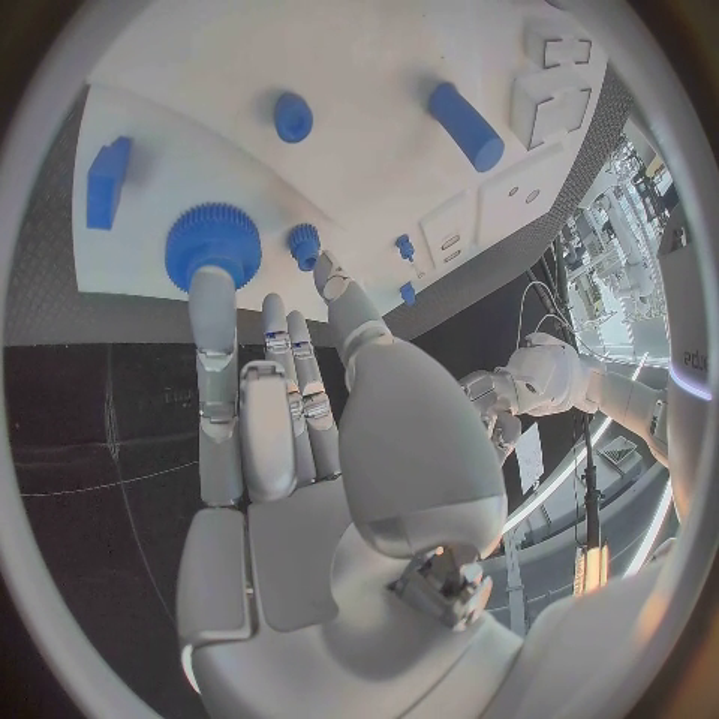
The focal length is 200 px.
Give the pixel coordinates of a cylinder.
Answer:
(466, 123)

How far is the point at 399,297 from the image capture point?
12.45 inches

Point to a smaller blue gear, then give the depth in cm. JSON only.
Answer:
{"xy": [306, 241], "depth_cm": 12.5}

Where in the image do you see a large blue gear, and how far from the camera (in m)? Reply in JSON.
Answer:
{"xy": [214, 244], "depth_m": 0.088}

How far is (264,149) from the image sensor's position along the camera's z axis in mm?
68

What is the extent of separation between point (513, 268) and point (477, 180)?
44.0cm

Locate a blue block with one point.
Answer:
[108, 180]

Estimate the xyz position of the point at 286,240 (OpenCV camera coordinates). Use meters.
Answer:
(-0.047, -0.068, 0.131)

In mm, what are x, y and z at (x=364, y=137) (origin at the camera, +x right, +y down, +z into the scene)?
(6, -95, 83)

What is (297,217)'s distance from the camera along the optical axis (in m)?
0.118

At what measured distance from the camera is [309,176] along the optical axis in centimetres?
8.9

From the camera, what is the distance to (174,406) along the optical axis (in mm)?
457

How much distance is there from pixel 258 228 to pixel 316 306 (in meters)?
0.126

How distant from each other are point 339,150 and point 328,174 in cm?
1.2

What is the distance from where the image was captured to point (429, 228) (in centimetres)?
17.1

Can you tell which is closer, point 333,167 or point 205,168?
point 205,168

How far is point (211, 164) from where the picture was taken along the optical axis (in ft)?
0.210

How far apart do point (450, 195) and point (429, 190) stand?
2.7 cm

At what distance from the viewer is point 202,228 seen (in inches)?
3.11

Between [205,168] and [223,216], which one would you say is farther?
[223,216]

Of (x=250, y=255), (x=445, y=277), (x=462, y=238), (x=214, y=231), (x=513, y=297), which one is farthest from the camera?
(x=513, y=297)
